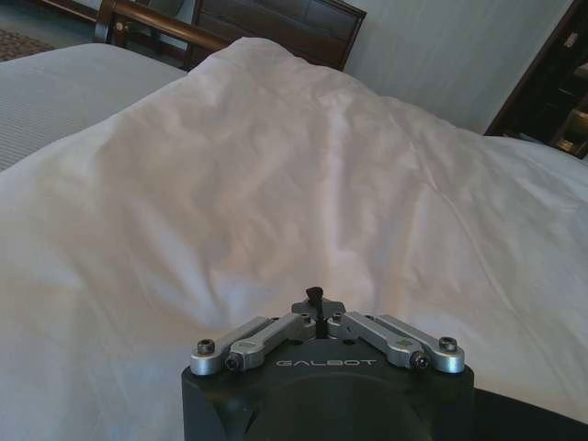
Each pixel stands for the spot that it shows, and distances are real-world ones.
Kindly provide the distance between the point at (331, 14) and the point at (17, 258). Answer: 2.846 m.
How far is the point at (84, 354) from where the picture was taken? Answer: 0.163 m.
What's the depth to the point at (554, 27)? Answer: 3.002 m.
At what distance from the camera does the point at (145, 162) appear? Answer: 0.320 m.
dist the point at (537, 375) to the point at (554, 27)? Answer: 3.775 m.
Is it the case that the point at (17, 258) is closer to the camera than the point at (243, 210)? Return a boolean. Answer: True
